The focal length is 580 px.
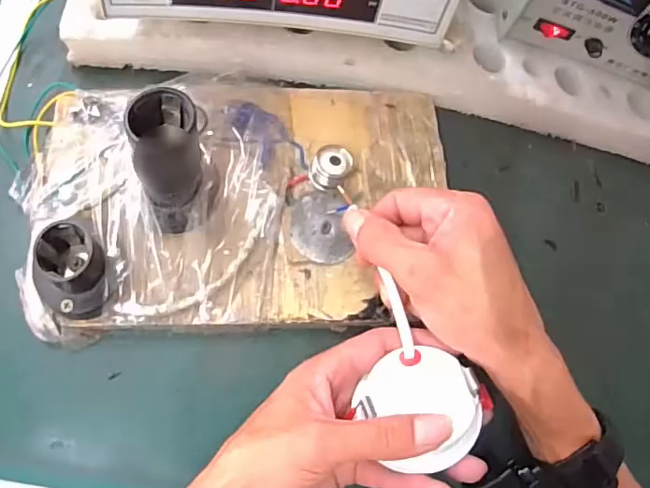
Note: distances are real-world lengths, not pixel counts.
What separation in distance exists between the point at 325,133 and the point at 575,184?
0.660 feet

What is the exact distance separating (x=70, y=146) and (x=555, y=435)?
34.3 cm

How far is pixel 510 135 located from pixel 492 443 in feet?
0.750

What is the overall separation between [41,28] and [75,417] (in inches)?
12.05

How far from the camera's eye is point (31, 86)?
0.387m

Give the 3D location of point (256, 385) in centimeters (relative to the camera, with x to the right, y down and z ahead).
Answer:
(-4.2, 8.6, 34.3)

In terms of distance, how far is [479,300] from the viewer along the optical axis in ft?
0.926

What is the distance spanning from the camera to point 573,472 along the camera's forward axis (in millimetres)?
279

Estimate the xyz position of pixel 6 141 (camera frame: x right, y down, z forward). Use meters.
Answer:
(-0.231, -0.081, 0.372)

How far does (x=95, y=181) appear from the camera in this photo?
1.101ft

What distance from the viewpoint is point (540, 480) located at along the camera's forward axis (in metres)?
0.303

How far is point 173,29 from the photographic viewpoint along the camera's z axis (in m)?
0.366

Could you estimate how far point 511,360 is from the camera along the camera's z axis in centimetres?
28.3

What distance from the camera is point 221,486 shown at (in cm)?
26.2

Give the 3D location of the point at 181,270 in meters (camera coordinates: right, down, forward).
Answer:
(-0.085, 0.015, 0.334)

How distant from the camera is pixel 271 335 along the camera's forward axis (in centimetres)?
35.4
